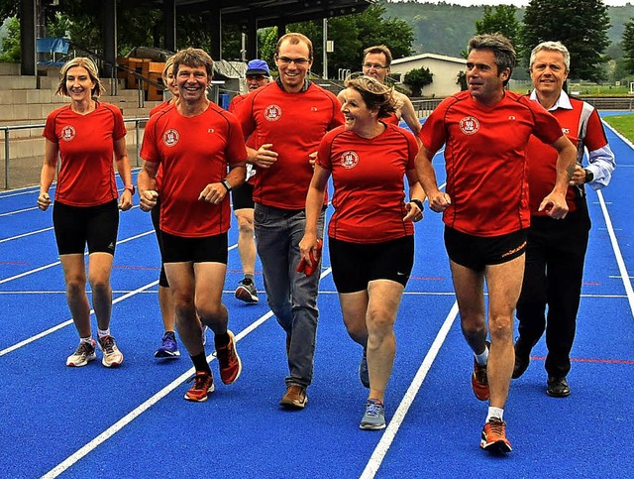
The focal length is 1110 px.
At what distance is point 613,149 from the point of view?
3553 centimetres

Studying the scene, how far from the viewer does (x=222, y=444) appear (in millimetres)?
5852

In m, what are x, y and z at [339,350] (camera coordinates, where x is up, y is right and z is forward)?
(-0.81, 0.16, 8.12)

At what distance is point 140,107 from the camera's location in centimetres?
3634

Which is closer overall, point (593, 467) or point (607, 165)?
point (593, 467)

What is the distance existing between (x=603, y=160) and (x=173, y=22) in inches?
1633

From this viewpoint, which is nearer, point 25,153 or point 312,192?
point 312,192

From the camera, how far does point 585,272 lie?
11781mm

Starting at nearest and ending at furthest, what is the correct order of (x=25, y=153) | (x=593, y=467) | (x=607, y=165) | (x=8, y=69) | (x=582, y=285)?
(x=593, y=467)
(x=607, y=165)
(x=582, y=285)
(x=25, y=153)
(x=8, y=69)

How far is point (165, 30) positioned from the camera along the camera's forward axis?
46500 millimetres

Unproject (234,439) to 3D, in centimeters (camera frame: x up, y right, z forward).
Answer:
(-107, -44, 594)

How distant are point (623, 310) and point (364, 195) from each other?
171 inches

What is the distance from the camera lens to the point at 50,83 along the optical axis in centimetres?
3272

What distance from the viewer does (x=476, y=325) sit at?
6273 millimetres

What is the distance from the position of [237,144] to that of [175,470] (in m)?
2.06

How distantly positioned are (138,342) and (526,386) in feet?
9.88

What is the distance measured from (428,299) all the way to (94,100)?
389cm

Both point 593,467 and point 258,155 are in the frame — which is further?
point 258,155

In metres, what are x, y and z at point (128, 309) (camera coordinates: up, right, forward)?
(-0.62, -1.66, 9.73)

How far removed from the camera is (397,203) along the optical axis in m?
6.13

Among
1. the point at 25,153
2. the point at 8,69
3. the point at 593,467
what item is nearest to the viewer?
the point at 593,467

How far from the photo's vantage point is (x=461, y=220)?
19.7 feet

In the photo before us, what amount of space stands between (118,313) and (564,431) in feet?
15.2
